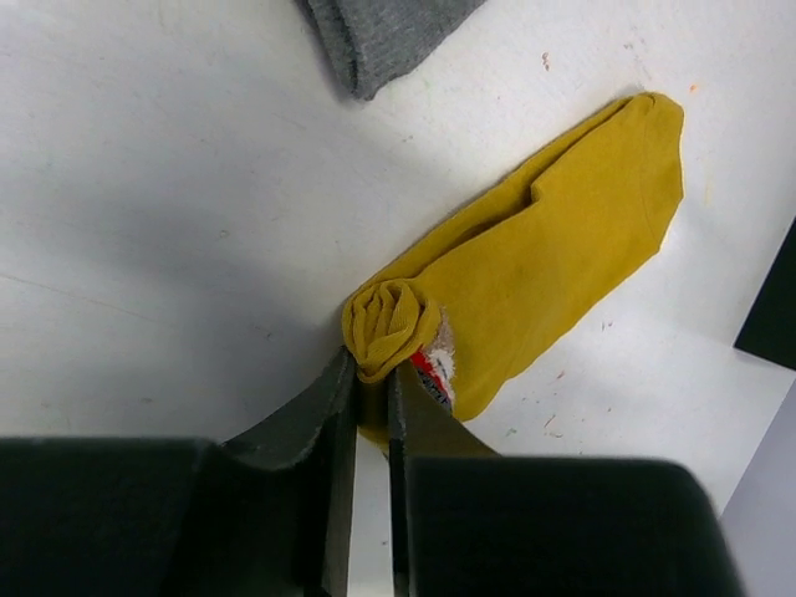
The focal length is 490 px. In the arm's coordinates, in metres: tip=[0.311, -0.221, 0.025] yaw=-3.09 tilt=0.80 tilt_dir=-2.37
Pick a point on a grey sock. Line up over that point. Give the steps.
Grey sock: pixel (377, 40)
Where the gripper would land: (349, 340)
Gap right in the picture: about -0.002 m
Gap up in the picture: about 0.086 m
Picture right, in the arm's axes = (cos(yaw), sin(yaw)) = (cos(-3.09), sin(-3.09)) = (-0.999, -0.052)
Picture up, in the arm's axes = (-sin(yaw), cos(yaw)) = (0.052, -0.999)
Move = gap right * picture right + gap up * picture up = -0.002 * (-0.999, -0.052) + 0.086 * (0.052, -0.999) = (0.006, -0.086) m
New position = tip + move = (0.311, -0.221) + (0.006, -0.086) = (0.317, -0.307) m
Length of the move = sqrt(0.006^2 + (-0.086)^2) = 0.086 m
Lined up before the move (within 0.02 m)? 0.086 >= 0.02, so no
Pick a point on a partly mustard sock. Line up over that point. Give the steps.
Partly mustard sock: pixel (506, 274)
Where the gripper would land: (349, 340)
Gap right in the picture: about 0.062 m
Gap up in the picture: about 0.014 m
Picture right, in the arm's axes = (cos(yaw), sin(yaw)) = (cos(-3.09), sin(-3.09)) = (-0.999, -0.052)
Picture up, in the arm's axes = (-sin(yaw), cos(yaw)) = (0.052, -0.999)
Move = gap right * picture right + gap up * picture up = 0.062 * (-0.999, -0.052) + 0.014 * (0.052, -0.999) = (-0.061, -0.017) m
New position = tip + move = (0.311, -0.221) + (-0.061, -0.017) = (0.250, -0.238) m
Length of the move = sqrt((-0.061)^2 + (-0.017)^2) = 0.063 m
Lined up before the move (within 0.02 m)? 0.063 >= 0.02, so no
